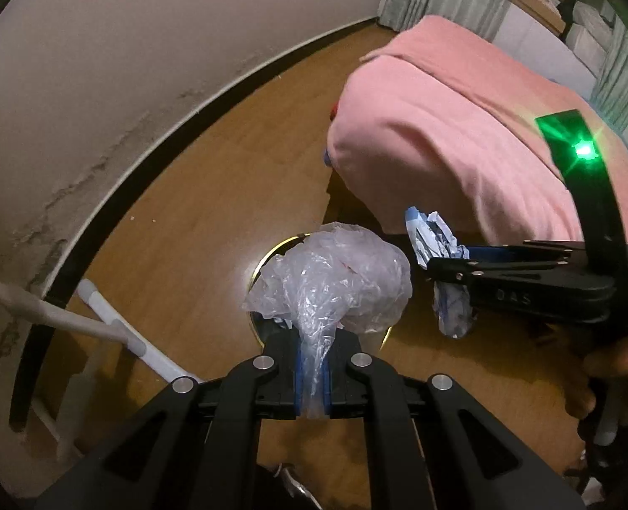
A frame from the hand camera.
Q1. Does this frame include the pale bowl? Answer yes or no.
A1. no

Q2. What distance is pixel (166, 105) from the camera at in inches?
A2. 23.3

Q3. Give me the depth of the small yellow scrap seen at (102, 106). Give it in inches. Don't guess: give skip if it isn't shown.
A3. skip

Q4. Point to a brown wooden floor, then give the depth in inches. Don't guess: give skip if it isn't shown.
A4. (206, 194), 28.2 inches

